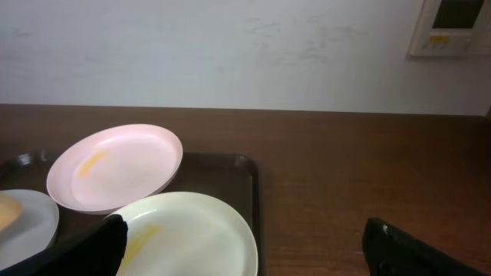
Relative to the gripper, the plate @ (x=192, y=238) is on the left.
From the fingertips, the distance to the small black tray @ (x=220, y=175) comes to 0.295 m.
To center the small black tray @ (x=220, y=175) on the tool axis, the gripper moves 0.037 m left and 0.144 m down.
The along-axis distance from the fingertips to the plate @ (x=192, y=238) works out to 0.139 m.
